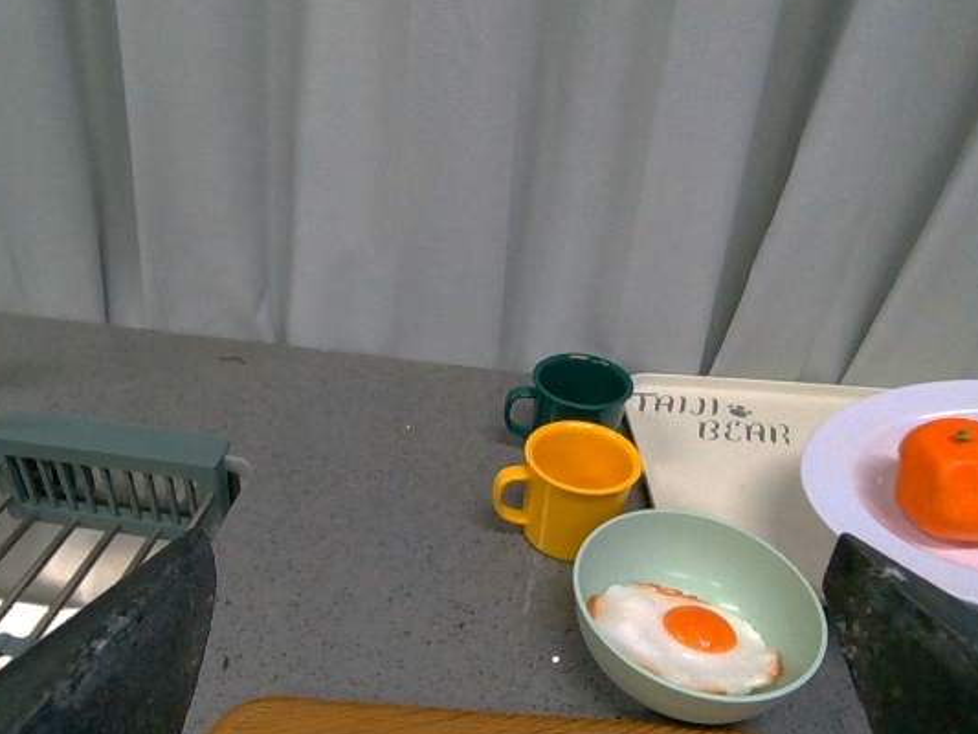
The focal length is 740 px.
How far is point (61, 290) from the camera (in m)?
0.720
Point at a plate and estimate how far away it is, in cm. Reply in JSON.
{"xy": [848, 455], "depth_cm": 51.4}
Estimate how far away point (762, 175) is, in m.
0.587
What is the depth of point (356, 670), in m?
0.407
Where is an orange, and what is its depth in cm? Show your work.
Location: (967, 470)
Edges: (965, 419), (965, 542)
Size in pixels = 542 - 419 = 123 px
Actual size ≈ 7.9 cm
Distance = focal length * actual size / size in pixels = 740 * 7.9 / 123 = 47.5 cm
